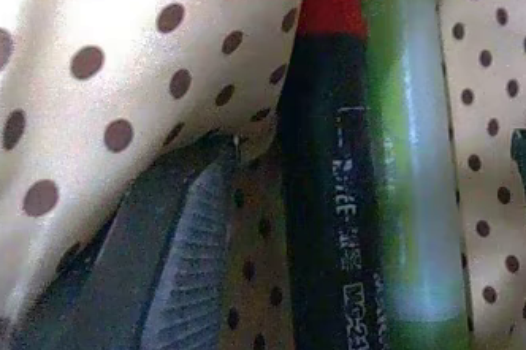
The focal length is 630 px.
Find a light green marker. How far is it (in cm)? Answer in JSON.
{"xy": [414, 197], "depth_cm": 12.4}
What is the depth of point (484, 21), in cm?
12.7
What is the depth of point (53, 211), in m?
0.069
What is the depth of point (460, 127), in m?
0.132
